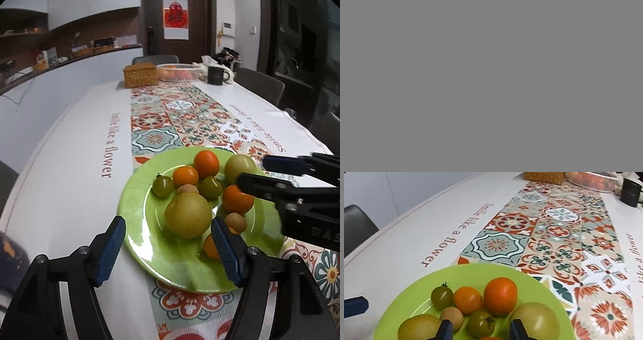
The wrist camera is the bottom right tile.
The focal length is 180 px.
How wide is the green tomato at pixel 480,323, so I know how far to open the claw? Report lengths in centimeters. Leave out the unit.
2.9
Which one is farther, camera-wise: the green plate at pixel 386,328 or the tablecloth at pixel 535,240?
tablecloth
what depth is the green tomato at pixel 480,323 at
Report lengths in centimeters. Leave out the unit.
17.3
